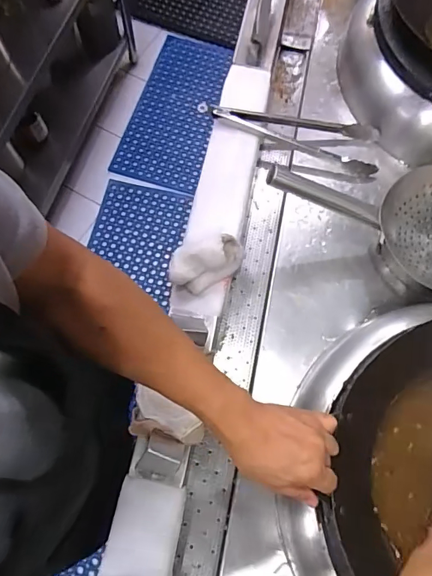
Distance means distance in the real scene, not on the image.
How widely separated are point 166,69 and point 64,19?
0.66m

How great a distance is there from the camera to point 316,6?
98.9 cm

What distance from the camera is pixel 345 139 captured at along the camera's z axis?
858 millimetres

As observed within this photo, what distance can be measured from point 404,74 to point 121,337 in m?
0.71

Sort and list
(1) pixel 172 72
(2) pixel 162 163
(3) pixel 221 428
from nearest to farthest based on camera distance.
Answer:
1. (3) pixel 221 428
2. (2) pixel 162 163
3. (1) pixel 172 72

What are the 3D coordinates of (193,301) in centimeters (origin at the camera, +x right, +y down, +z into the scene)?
(-3.6, 2.2, 69.9)

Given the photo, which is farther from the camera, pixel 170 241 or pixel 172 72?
pixel 172 72

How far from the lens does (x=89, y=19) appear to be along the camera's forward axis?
1659 millimetres

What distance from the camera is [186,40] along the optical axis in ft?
6.44

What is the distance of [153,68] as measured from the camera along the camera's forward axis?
6.452ft

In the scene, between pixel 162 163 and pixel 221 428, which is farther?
pixel 162 163

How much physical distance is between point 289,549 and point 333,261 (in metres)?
0.48

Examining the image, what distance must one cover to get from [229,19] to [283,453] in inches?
84.23

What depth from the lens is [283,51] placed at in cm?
95.5

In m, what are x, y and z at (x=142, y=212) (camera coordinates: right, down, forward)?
(-0.291, -0.297, 1.674)

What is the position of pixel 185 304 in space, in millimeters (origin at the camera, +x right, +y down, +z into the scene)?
(-50, 26, 697)

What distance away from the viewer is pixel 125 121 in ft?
6.07

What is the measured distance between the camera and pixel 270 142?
0.84m

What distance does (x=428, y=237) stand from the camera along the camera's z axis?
0.76 metres

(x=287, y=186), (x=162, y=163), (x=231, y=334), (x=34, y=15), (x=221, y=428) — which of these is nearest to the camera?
(x=221, y=428)

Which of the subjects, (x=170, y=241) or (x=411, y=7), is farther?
(x=170, y=241)

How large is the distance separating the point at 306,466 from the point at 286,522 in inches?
12.90

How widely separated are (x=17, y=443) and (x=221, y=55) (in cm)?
208.2
